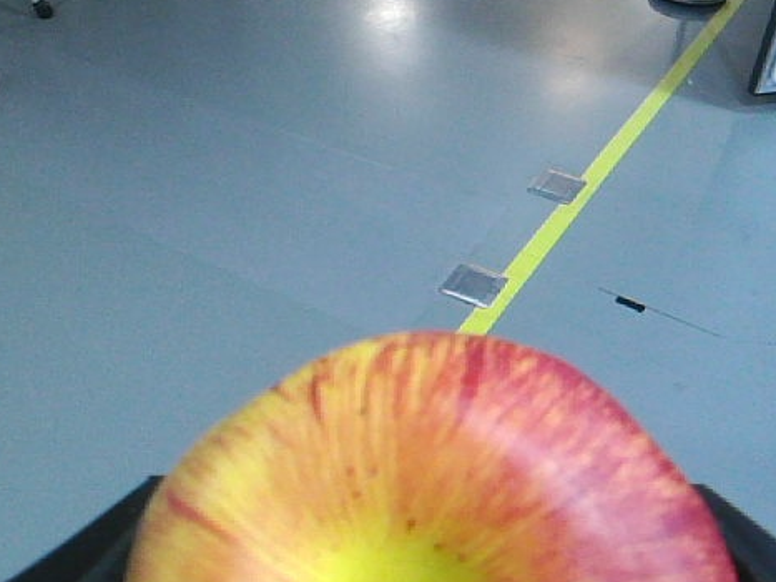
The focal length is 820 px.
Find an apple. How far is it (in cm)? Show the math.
Location: (436, 562)
Opposite edges: (132, 546), (723, 546)
Apparent span = 723 - 132 = 591 px
True span ≈ 6.6 cm
Distance = focal length · true span / apparent span = 820 · 6.6 / 591 = 9.2 cm
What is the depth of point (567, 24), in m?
2.77
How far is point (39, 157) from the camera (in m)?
2.13
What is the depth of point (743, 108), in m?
2.36
